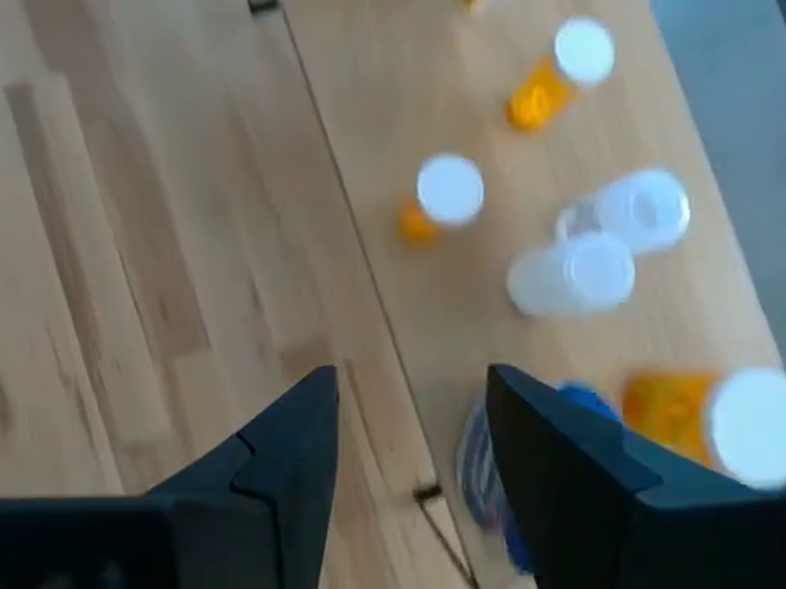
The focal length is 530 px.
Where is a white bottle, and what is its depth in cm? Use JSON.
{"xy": [639, 210], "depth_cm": 22.7}
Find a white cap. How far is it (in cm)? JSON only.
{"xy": [758, 411], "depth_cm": 20.5}
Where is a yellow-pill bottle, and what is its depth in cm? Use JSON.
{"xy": [573, 71], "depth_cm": 21.7}
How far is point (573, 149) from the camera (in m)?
0.281
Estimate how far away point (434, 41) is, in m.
0.276
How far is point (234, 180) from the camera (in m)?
0.403
